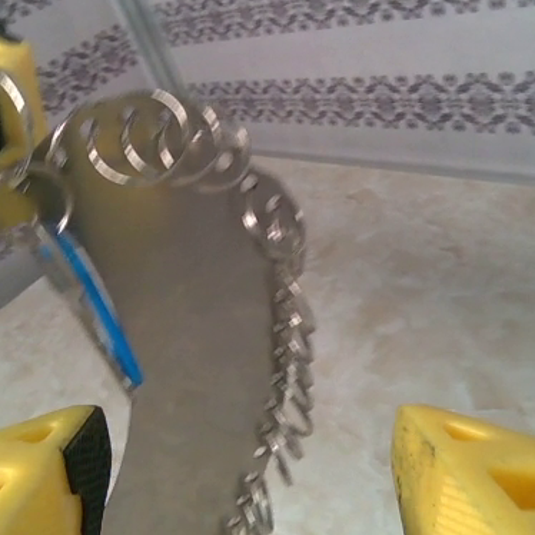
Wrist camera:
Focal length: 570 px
(1) Check whether the end effector's approach axis comes within 10 mm of the spot seen at (173, 344). Format: JSON
Solution: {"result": false}
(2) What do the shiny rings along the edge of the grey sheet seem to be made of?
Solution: Metal wire
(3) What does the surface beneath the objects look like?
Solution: It is a pale beige surface with a mottled, marble-like pattern.
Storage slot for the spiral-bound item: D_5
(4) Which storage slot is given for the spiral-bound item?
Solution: The storage slot given for the spiral-bound item is D_5.
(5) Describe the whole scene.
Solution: A grey, spiral-bound item with shiny rings along its edge fills much of the left and middle of the view, with a blurry blue-striped object beside it. Yellow gripper fingers show at the lower corners, and more yellow parts are at the upper left. Behind is a pale wall with bands of dark ornamental pattern, above a light mottled surface.
